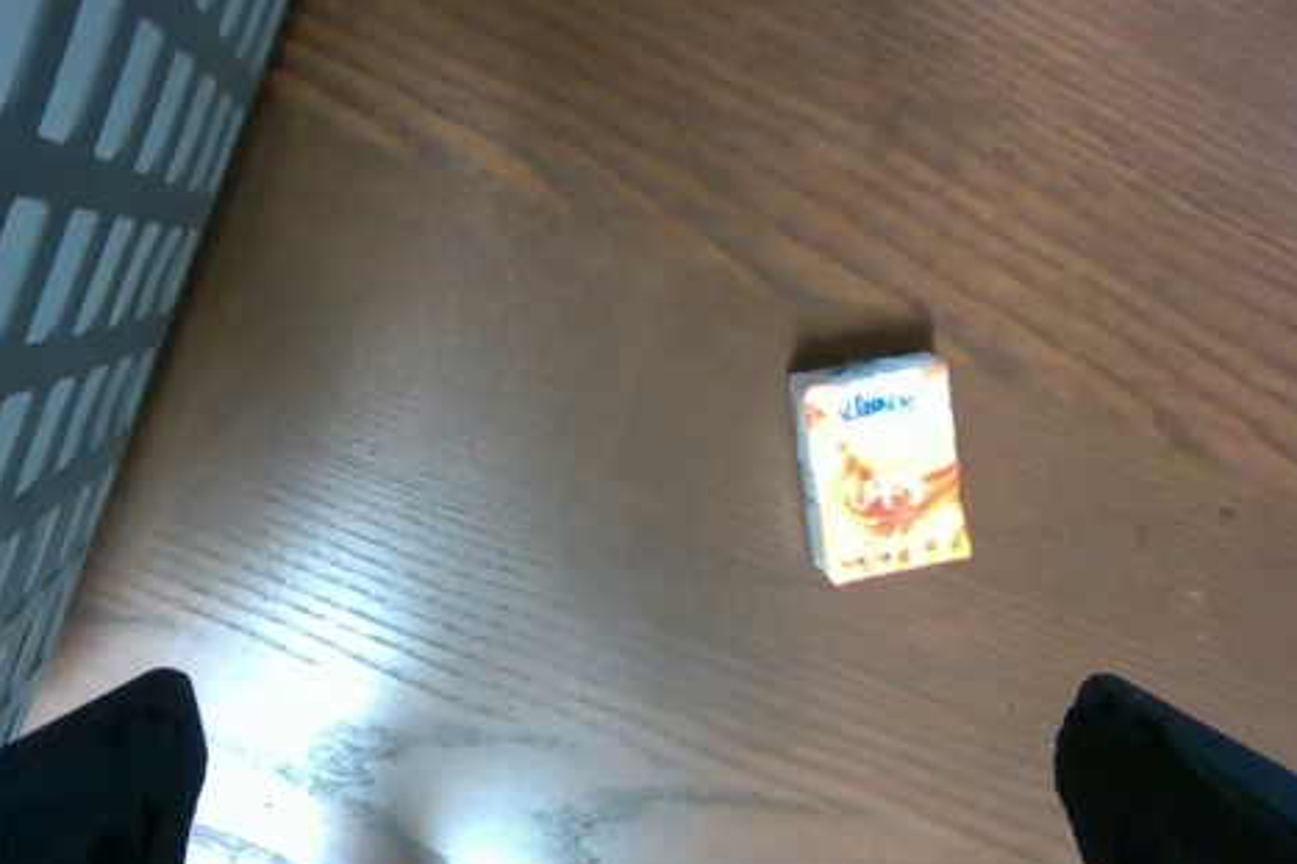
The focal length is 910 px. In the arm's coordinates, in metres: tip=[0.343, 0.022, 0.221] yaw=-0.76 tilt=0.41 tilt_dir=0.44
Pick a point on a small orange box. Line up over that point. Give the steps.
Small orange box: at (876, 404)
Where the gripper would land: (518, 451)
Error right in the picture ≈ 0.121 m
Error up in the picture ≈ 0.020 m
Picture right, in the arm's axes = (cos(yaw), sin(yaw)) = (cos(-0.76), sin(-0.76)) = (0.725, -0.689)
Picture up, in the arm's axes = (-sin(yaw), cos(yaw)) = (0.689, 0.725)
Move = error right · picture right + error up · picture up = 0.121 · (0.725, -0.689) + 0.020 · (0.689, 0.725) = (0.102, -0.069) m
New position = tip + move = (0.343, 0.022) + (0.102, -0.069) = (0.445, -0.047) m
Distance to move = √(0.102² + (-0.069)²) = 0.123 m
Lined up already (within 0.02 m)? 0.123 ≥ 0.02, so no
